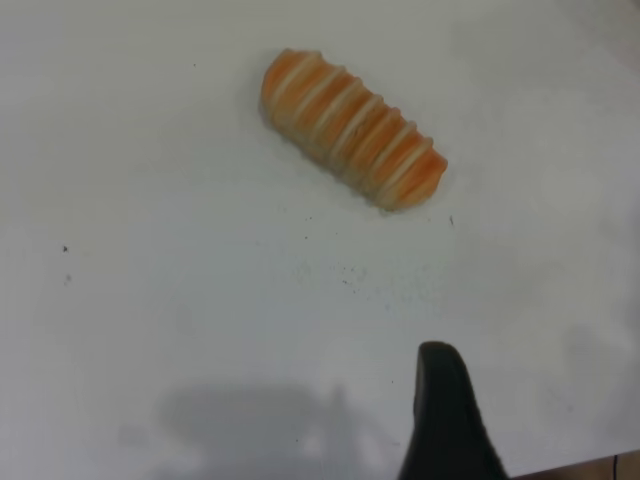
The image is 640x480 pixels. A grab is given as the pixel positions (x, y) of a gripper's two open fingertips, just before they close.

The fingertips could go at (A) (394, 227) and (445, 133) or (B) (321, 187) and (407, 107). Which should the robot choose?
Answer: B

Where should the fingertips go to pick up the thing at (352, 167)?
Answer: [[320, 180], [379, 92]]

